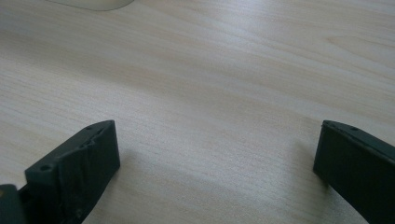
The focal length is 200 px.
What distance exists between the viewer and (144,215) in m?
0.09

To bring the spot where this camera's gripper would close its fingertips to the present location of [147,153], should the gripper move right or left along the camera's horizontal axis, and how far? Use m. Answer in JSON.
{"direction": "left", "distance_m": 0.034}

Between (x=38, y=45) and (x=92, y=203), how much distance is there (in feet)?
0.41

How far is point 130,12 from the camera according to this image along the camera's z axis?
0.491 ft

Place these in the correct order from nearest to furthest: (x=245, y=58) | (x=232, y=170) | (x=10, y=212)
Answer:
(x=10, y=212)
(x=232, y=170)
(x=245, y=58)

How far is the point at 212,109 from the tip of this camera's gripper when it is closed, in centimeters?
0.8

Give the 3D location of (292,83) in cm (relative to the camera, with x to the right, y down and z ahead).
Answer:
(5.8, -1.7, 12.2)

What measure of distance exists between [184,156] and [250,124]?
3.9 cm

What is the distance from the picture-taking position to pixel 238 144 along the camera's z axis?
10.6cm

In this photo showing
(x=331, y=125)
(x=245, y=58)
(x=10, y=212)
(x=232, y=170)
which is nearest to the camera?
(x=10, y=212)

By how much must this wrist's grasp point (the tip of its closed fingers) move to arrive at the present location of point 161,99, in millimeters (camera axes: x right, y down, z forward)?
(-29, -14, 5)

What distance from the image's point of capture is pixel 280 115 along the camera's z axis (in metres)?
0.11

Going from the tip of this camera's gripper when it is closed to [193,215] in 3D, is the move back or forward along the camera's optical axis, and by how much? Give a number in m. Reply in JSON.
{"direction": "back", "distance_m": 0.021}

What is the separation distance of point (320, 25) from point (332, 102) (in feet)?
0.21

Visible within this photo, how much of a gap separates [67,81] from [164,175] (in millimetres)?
84

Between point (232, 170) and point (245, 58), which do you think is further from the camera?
point (245, 58)

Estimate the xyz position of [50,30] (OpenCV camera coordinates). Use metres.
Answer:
(-0.103, -0.058, 0.142)

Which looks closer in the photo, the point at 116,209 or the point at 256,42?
the point at 116,209

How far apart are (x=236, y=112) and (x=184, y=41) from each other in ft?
0.20

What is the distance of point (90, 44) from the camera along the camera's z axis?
13.6 cm

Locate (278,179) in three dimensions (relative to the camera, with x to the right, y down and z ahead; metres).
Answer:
(0.039, 0.033, 0.098)

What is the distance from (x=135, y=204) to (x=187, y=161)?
3.1 centimetres

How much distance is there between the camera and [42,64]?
0.13 meters

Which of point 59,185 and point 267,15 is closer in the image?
point 59,185

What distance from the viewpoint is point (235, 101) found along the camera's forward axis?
117 mm

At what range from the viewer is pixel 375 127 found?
0.11m

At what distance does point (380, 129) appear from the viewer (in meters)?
0.11
